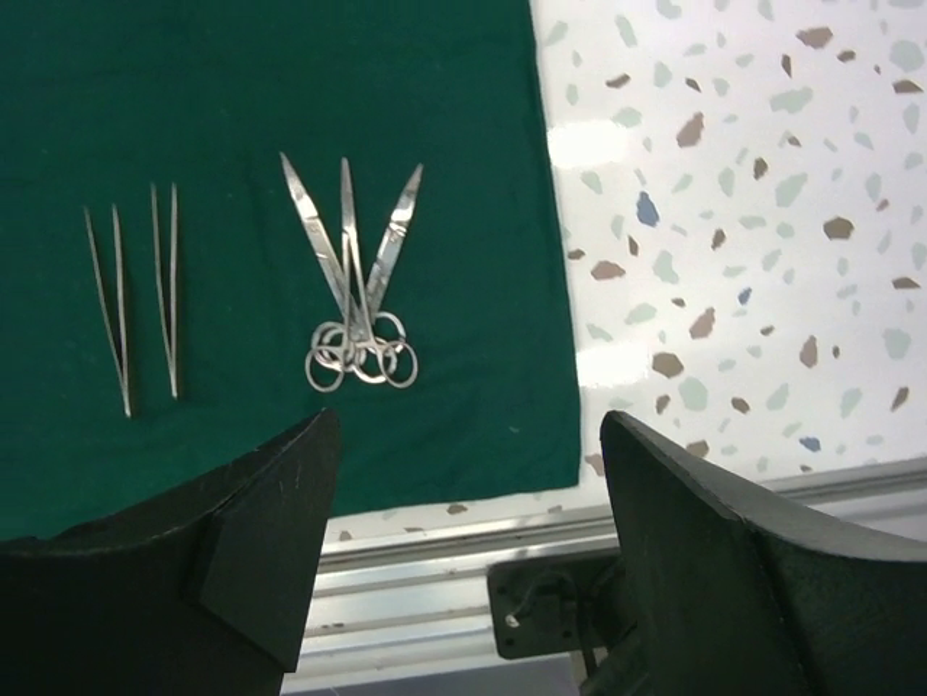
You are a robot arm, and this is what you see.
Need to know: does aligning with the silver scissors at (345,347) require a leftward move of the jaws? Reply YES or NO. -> YES
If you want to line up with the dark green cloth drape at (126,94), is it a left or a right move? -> left
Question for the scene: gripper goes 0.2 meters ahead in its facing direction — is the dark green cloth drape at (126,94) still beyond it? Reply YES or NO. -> YES
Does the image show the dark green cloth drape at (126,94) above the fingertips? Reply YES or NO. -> YES
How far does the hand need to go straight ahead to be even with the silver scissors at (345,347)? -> 151 millimeters
